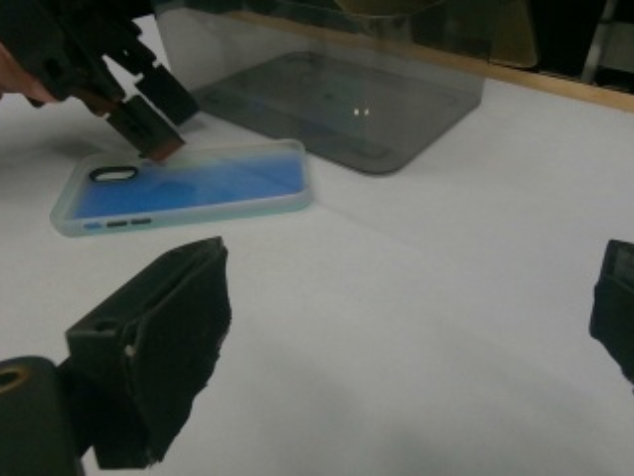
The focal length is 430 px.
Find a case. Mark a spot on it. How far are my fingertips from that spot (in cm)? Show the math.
Where the fingertips would meet: at (399, 262), depth ≈ 11.2 cm
Case: at (125, 193), depth ≈ 27.0 cm
Forward = object depth - fingertip depth = 27.0 - 11.2 = 15.8 cm
Right of the fingertips ≈ -16.0 cm
Down from the fingertips ≈ -3.4 cm
Total distance = sqrt(forward^2 + right^2 + down^2) = sqrt(15.8^2 + (-16.0)^2 + (-3.4)^2) = 22.7 cm
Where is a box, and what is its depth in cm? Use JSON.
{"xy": [310, 72], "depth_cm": 26.5}
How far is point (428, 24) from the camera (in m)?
0.25
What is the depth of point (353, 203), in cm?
26.4
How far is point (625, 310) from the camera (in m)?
0.08
